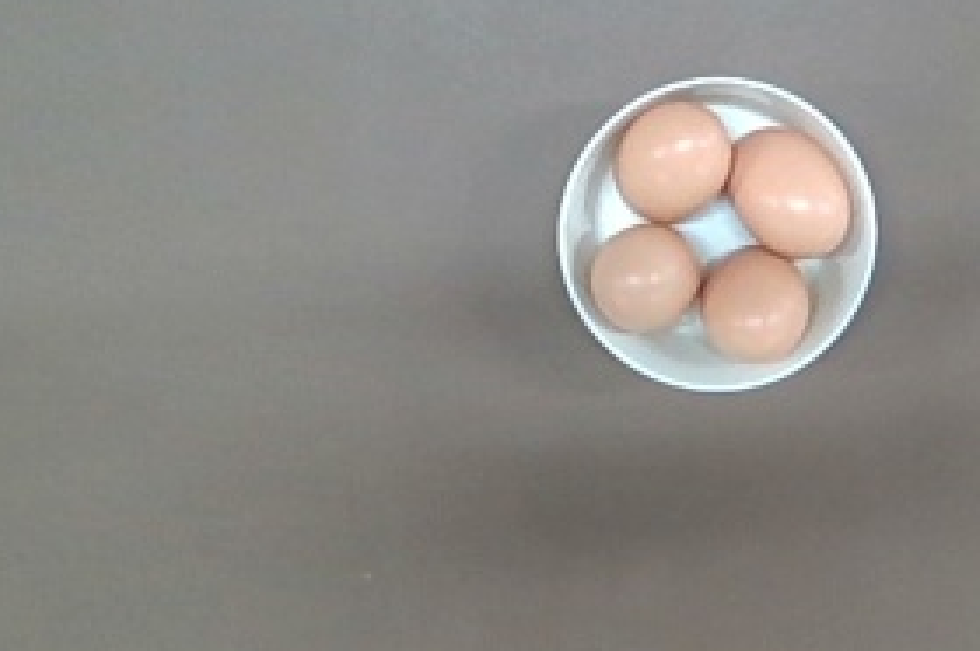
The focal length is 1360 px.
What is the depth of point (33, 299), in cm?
56.0
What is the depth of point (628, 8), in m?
0.535
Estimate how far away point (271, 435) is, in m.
0.574
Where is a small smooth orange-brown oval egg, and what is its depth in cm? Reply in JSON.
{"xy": [670, 166], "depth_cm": 50.0}
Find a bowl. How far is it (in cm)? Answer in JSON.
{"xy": [677, 358], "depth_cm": 52.4}
